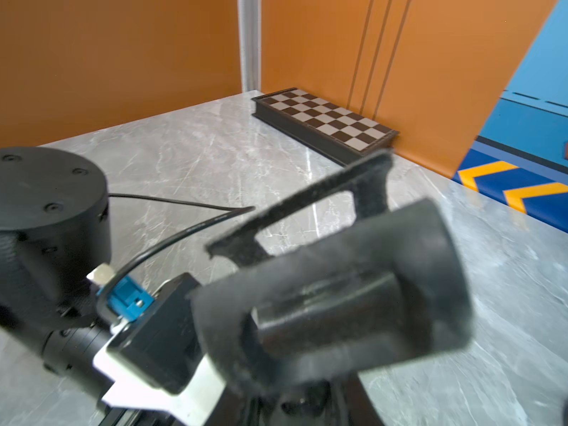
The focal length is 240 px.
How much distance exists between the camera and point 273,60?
2.233 ft

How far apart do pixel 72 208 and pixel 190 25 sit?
0.62 meters

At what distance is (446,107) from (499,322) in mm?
362

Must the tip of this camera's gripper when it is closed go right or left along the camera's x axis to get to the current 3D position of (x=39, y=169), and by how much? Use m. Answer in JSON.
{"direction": "left", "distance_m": 0.131}

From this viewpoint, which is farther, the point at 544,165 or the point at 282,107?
the point at 282,107

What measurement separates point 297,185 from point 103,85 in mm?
454

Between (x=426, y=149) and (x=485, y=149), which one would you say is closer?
(x=485, y=149)

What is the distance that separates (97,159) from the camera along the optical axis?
0.43 m

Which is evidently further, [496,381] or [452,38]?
[452,38]

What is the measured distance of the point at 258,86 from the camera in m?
0.76

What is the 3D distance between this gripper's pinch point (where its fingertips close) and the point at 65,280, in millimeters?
129

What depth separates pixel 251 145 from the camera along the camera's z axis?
49.6 cm

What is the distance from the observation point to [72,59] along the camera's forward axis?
0.46 m

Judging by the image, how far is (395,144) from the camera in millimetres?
541

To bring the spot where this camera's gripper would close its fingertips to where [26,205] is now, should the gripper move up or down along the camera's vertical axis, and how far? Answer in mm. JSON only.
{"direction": "up", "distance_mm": 52}

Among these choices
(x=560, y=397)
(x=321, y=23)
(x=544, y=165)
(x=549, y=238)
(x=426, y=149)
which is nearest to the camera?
(x=560, y=397)

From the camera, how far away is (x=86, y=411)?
0.20 metres

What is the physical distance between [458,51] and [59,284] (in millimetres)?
580

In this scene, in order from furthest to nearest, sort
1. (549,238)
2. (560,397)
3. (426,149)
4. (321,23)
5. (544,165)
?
(321,23) → (426,149) → (544,165) → (549,238) → (560,397)

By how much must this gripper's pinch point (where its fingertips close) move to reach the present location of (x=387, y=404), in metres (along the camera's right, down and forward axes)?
(0.085, 0.106, 0.110)

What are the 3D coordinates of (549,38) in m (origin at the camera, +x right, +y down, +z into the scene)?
(0.383, -0.234, 0.322)

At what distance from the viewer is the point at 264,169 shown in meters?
0.44

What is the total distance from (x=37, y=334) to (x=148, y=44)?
1.894 ft

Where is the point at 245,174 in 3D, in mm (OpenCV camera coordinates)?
(-67, -64, 424)

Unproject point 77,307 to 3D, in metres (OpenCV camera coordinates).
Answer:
(-0.123, 0.053, 0.151)

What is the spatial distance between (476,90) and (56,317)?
59.5 cm

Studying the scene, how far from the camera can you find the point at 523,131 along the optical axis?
15.11 inches
